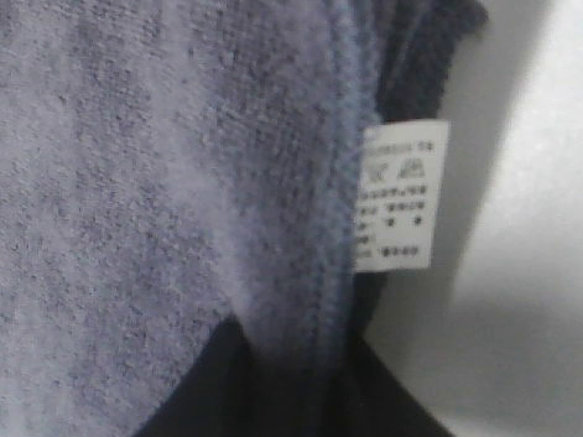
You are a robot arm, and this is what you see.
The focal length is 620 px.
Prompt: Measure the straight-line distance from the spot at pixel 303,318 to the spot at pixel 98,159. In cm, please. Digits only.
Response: 6.2

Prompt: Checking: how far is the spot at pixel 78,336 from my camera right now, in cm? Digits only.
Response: 14.8

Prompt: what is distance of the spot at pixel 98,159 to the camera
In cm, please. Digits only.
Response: 13.3

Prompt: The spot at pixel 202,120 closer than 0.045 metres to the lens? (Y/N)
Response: N

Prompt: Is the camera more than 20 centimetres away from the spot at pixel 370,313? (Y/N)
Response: N

